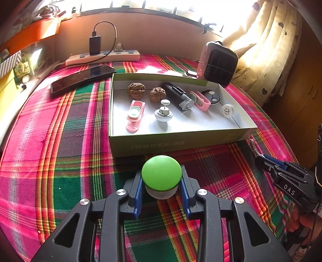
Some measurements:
estimated depth of pixel (x=118, y=52) (cm): 32.5
the open box seen at (x=181, y=139) depth value (cm): 12.9
more distant of the plaid cloth seen at (x=60, y=141) / the green-capped knob seen at (x=161, y=174): plaid cloth
distance camera to pixel (x=214, y=237) (cm): 4.0
pixel (x=105, y=89) depth value (cm): 21.0
larger camera distance pixel (x=237, y=140) or pixel (x=98, y=76): pixel (x=98, y=76)
sensor-to-pixel (x=140, y=129) distance (cm): 16.1
